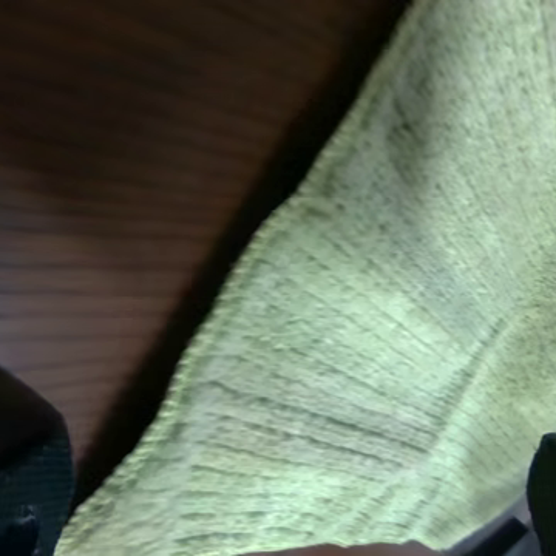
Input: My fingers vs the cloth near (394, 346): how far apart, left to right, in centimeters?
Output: right: 3.2 centimeters
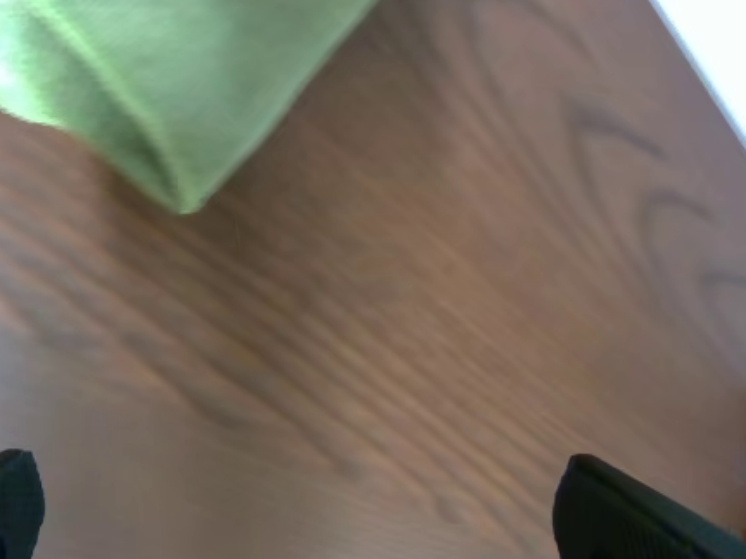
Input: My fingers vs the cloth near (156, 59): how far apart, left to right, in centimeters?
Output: left: 4.4 centimeters
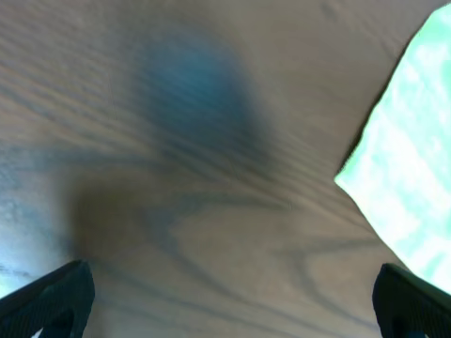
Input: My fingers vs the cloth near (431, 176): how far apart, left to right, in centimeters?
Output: right: 21.1 centimeters
